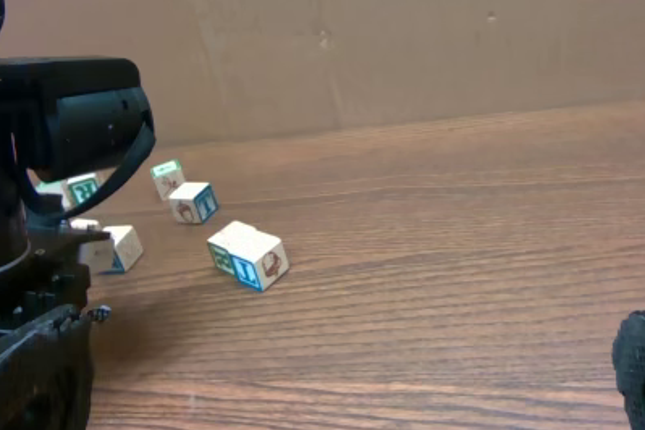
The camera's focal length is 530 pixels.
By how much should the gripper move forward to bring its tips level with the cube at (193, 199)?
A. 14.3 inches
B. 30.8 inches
A
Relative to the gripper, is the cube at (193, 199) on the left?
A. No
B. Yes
B
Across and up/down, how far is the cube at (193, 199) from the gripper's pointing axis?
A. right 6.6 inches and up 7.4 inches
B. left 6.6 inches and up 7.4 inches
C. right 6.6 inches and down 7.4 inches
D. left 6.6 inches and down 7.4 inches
D
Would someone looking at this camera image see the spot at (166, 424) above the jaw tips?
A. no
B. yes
A
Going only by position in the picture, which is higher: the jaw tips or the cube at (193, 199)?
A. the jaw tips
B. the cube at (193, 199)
B
